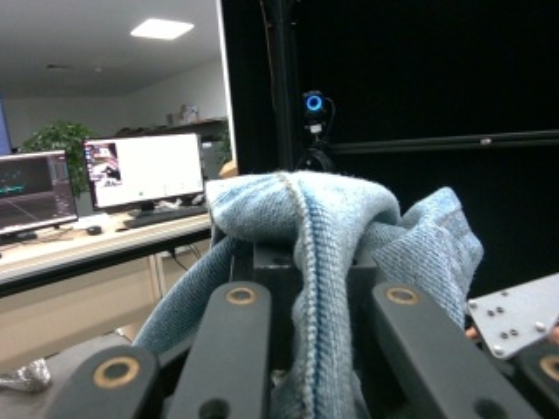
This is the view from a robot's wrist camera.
- point (58,329) depth value: 5 feet
- distance point (28,157) to point (158,250): 3 feet
- point (93,334) camera depth: 5 feet
- distance from camera to point (407,105): 4 feet
